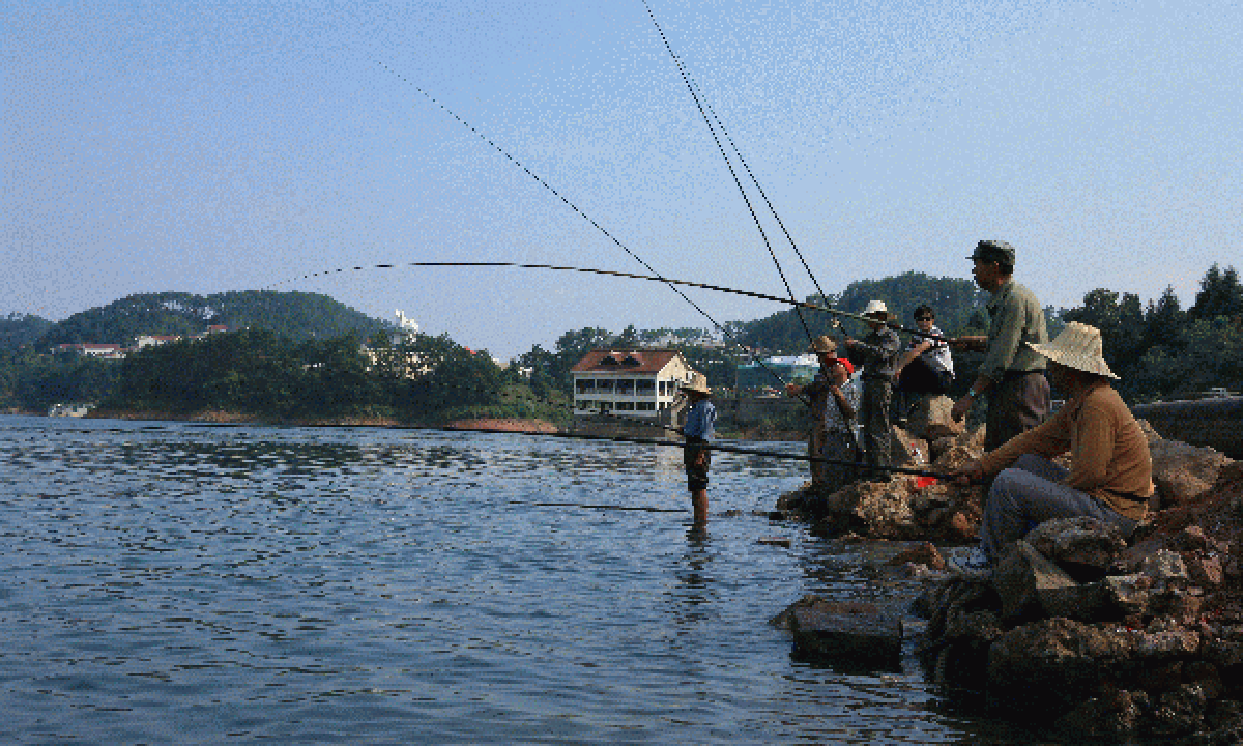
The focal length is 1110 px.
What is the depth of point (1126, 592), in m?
5.21
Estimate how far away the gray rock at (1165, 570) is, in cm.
525.0
